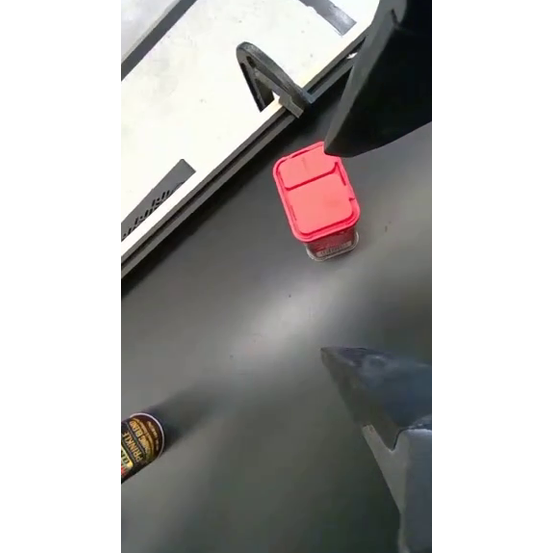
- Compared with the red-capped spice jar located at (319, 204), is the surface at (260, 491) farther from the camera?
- Yes
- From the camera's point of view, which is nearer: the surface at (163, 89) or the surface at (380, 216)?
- I'd say the surface at (380, 216).
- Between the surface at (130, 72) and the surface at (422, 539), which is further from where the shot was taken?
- The surface at (130, 72) is deeper.
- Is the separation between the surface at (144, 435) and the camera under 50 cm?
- Yes
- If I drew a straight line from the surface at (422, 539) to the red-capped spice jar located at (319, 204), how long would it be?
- I get 19.2 cm.
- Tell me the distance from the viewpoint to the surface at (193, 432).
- 30.1 cm, roughly.
